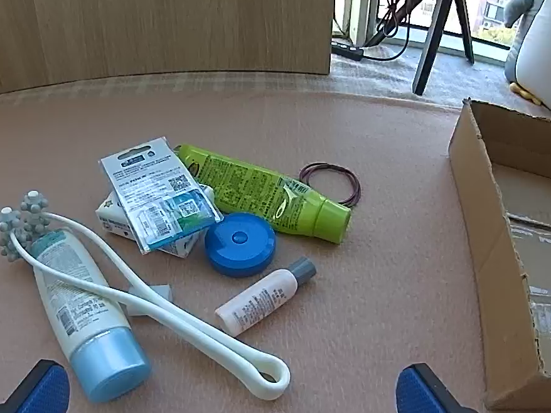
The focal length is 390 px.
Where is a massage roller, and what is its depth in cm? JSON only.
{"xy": [167, 313], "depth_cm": 22.6}
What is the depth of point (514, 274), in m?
0.19
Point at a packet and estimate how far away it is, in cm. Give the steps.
Location: (160, 200)
Opposite edges: (122, 208), (192, 176)
Size in pixels = sqrt((192 - 122)**2 + (208 - 176)**2) = 77 px
Physical size ~ 5.6 cm
Distance = focal length * physical size / size in pixels = 390 * 5.6 / 77 = 28.4 cm
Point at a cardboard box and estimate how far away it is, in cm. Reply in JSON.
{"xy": [474, 219], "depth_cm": 25.8}
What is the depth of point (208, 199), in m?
0.27
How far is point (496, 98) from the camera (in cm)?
40.9
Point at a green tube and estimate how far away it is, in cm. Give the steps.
Location: (267, 194)
Opposite edges: (252, 213), (268, 169)
Size in pixels = sqrt((268 - 252)**2 + (213 - 169)**2) = 47 px
Physical size ~ 3.6 cm
Distance = focal length * physical size / size in pixels = 390 * 3.6 / 47 = 29.9 cm
